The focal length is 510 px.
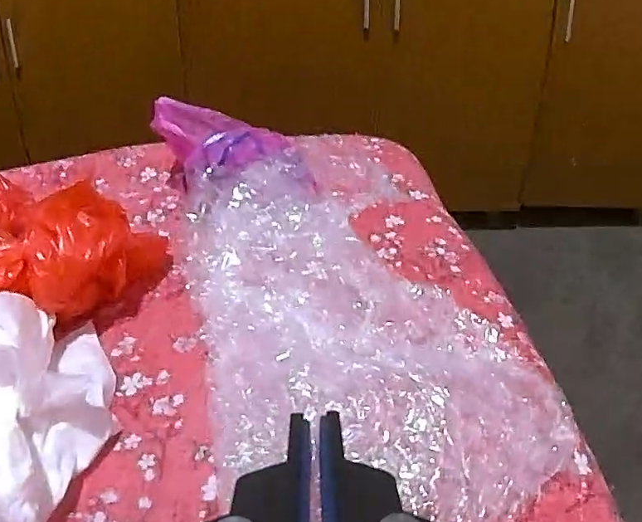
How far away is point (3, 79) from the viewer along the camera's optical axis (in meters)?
0.873

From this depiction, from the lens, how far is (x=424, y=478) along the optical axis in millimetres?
152

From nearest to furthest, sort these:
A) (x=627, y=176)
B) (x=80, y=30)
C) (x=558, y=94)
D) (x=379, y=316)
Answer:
(x=379, y=316) → (x=80, y=30) → (x=558, y=94) → (x=627, y=176)

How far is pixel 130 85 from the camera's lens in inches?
36.77

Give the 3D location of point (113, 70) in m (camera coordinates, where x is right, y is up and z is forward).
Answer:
(-0.409, 0.386, 0.909)

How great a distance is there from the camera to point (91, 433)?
0.160m

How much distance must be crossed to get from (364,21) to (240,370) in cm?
89.0

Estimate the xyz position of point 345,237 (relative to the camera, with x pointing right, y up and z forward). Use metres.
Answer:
(0.012, 0.012, 0.257)

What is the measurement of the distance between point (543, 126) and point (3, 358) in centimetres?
116.1

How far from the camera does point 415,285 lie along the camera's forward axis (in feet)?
0.793

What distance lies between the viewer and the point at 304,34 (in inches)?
36.18

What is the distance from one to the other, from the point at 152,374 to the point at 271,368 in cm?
5.1

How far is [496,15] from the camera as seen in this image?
0.916 metres

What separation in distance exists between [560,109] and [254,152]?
3.323 feet

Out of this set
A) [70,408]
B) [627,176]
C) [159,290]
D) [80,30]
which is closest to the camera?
[70,408]

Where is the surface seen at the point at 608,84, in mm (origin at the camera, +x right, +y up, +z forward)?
(668, 426, 1007)

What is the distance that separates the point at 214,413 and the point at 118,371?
5.0 centimetres

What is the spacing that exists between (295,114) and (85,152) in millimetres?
455

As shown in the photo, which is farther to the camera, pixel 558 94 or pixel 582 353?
pixel 558 94

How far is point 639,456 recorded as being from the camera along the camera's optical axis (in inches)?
27.07

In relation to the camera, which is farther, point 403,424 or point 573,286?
point 573,286

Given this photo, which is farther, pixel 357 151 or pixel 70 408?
pixel 357 151

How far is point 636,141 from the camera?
109.5 centimetres
